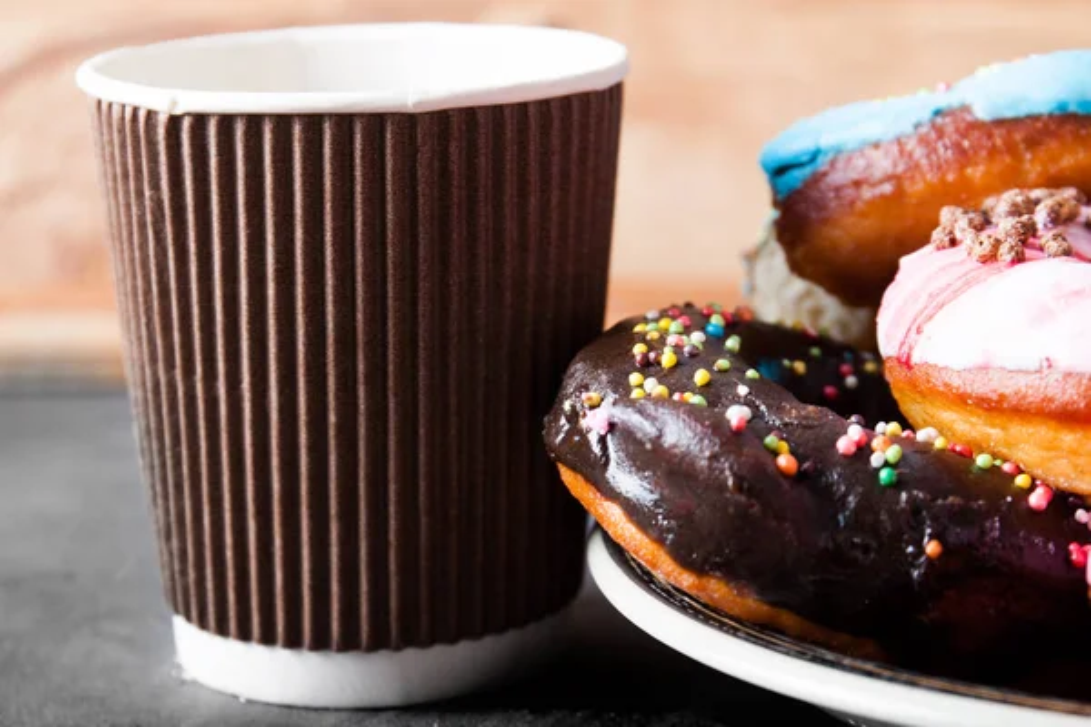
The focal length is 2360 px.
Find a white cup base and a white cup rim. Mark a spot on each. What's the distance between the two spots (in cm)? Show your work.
White cup base: at (360, 667), depth ≈ 33.5 cm
White cup rim: at (350, 51), depth ≈ 36.3 cm
Difference in the image plane ≈ 9.1 cm
Depth difference = 36.3 − 33.5 = 2.8 cm
Total distance = √(difference in the image plane² + depth difference²) = √(9.1² + 2.8²) = 9.5 cm
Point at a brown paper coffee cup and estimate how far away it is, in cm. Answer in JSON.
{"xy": [359, 342], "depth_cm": 32.2}
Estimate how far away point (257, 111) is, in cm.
31.0
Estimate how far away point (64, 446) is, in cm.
44.6
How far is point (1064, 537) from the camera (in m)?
0.293
